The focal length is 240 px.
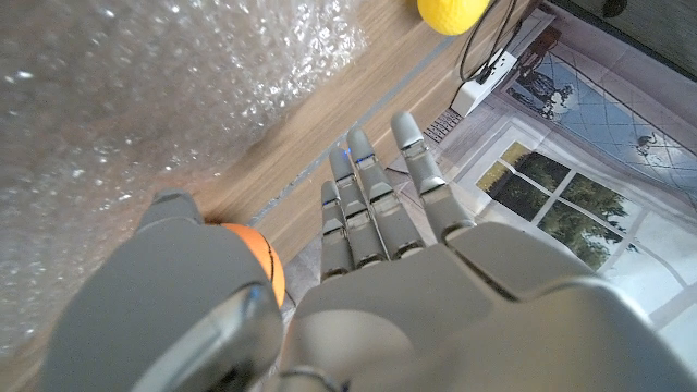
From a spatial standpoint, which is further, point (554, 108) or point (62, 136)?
point (554, 108)

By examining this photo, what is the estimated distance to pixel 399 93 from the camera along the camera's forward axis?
1.150ft

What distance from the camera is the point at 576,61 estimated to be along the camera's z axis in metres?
0.571

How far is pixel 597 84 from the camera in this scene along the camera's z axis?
556 mm

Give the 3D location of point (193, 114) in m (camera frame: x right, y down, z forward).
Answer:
(-0.098, -0.052, 0.158)

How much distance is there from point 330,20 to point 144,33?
12.0cm

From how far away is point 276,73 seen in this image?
0.180 meters

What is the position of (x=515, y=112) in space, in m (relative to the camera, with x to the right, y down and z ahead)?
(0.418, -0.200, 0.589)

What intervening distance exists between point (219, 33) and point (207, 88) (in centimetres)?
3.2

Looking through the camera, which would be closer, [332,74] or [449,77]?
[332,74]

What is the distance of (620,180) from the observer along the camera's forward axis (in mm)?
487

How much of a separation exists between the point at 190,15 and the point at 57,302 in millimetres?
217

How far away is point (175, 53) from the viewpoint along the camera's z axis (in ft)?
0.420

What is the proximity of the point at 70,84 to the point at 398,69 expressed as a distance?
0.291 metres

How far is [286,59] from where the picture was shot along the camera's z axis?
0.179m

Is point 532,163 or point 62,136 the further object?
point 532,163

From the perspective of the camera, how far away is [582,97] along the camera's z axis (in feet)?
1.846

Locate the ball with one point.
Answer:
(268,262)
